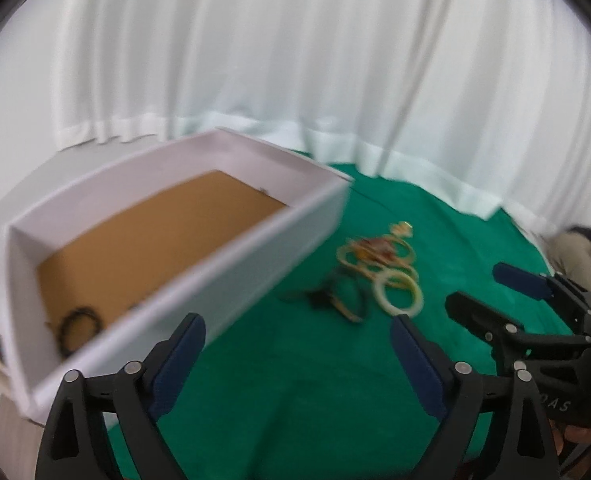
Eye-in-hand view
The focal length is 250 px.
Question: how far away is pixel <280, 279> from the camera in this shot
No need to be exact. Don't use digits.
Answer: Thirty-two centimetres.

Question: Judging from the image, how far is pixel <245, 122> from pixel <263, 102>? No need to be exact. Don't use digits.
Answer: Seven centimetres.

Question: Quick one: depth of pixel <355, 221>? No need to be exact. Don't use digits.
Answer: Forty-six centimetres.

